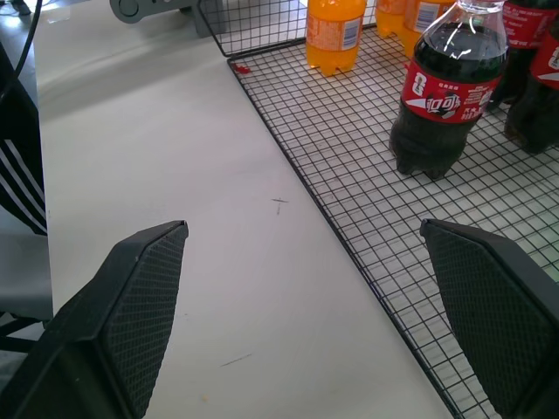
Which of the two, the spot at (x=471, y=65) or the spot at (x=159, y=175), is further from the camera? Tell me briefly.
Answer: The spot at (x=159, y=175) is the more distant one.
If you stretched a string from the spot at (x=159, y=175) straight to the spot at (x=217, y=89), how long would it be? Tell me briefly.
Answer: Straight line: 14.1 cm.
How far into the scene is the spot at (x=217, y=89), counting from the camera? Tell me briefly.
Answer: Roughly 39.7 cm.
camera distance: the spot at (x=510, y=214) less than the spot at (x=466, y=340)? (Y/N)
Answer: N
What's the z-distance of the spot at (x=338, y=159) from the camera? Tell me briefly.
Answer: It's 32.0 cm away.
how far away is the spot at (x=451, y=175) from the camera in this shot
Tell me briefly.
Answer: It's 30.4 cm away.
